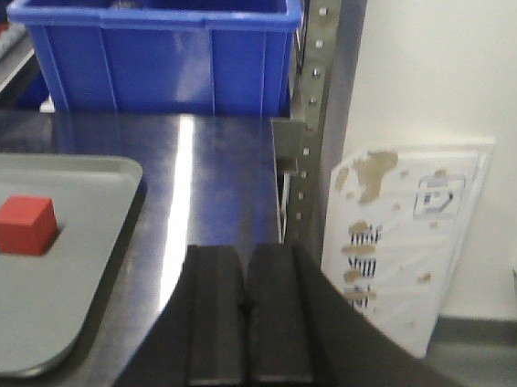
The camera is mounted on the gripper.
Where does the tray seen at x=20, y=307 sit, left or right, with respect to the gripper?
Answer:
left
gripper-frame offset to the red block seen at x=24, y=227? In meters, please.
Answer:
0.170 meters to the left, 0.111 meters down, 0.211 meters forward
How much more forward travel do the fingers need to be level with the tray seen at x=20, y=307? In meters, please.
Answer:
approx. 0.167 meters
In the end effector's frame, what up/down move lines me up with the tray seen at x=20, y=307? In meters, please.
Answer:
0.151 meters down
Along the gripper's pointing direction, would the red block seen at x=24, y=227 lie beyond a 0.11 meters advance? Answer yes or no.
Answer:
yes
